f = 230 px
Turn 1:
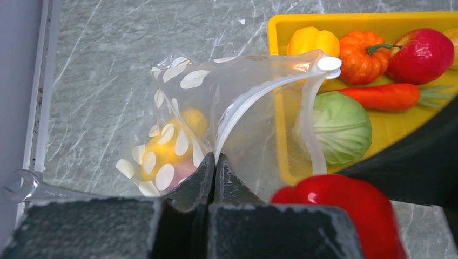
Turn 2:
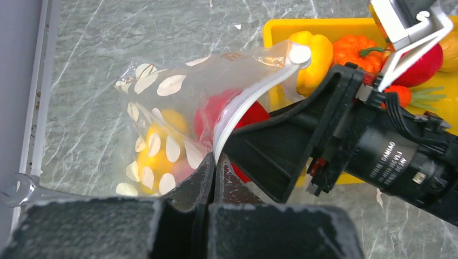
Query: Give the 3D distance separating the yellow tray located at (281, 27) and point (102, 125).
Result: 0.317 m
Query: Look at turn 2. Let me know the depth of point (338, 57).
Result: 0.349 m
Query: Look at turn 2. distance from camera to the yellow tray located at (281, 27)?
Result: 0.354 m
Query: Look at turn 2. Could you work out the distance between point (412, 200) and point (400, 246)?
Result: 0.237 m
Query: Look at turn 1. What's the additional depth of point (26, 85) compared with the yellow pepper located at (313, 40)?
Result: 0.071 m
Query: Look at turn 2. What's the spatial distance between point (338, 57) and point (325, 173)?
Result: 0.250 m
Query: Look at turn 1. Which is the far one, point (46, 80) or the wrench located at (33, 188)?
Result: point (46, 80)
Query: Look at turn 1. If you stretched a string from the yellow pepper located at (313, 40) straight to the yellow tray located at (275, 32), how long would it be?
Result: 0.054 m
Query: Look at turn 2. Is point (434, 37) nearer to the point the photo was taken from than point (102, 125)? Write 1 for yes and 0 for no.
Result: 1
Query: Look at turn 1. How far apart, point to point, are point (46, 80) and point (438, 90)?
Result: 0.629 m
